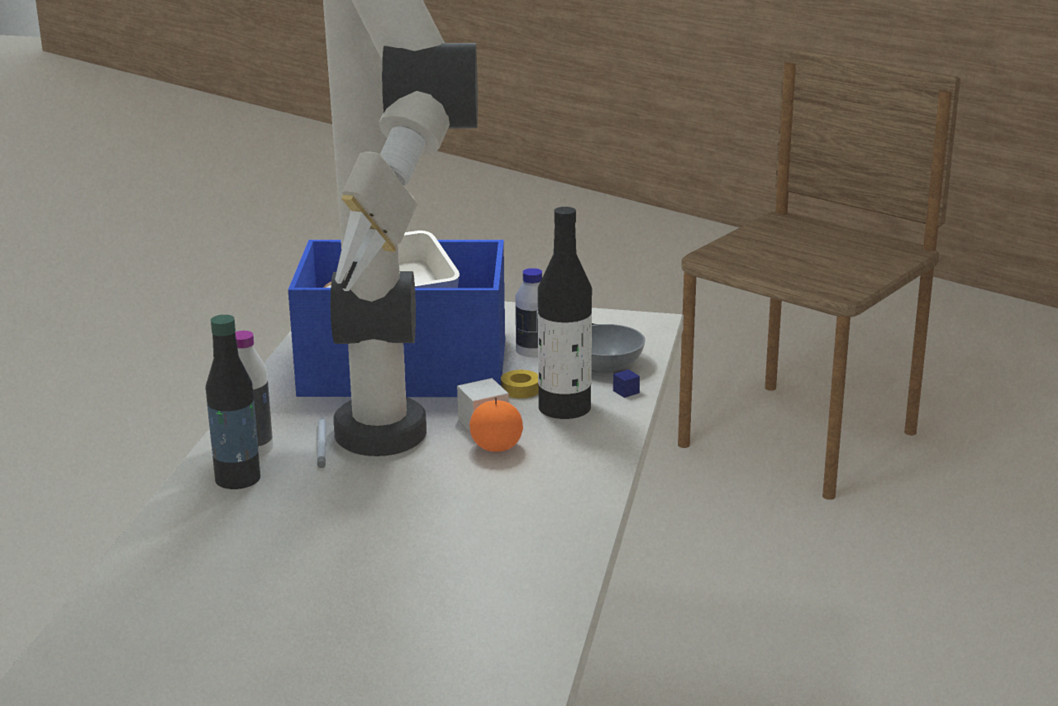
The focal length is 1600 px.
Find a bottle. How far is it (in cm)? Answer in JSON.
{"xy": [527, 313], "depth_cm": 243.3}
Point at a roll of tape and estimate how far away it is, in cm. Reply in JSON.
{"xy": [520, 384], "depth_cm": 233.4}
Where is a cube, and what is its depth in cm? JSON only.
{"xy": [626, 384], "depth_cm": 232.4}
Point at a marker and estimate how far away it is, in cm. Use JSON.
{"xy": [321, 443], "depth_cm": 218.8}
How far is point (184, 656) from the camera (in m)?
1.762
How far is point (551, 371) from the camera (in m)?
2.247
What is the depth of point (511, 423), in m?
2.153
